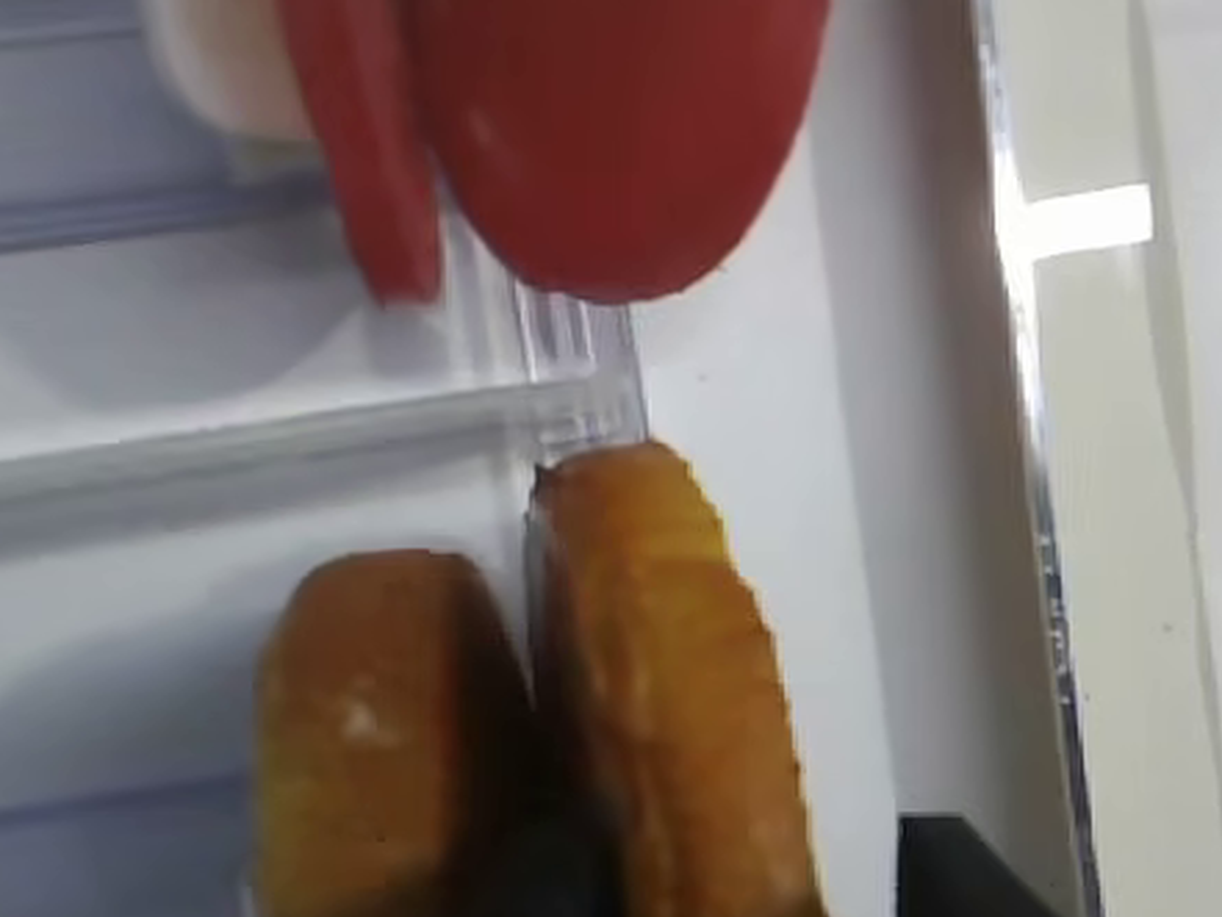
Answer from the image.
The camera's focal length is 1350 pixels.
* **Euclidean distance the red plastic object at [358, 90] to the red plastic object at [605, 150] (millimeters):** 34
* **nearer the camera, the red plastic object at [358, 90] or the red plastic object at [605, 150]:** red plastic object at [358, 90]
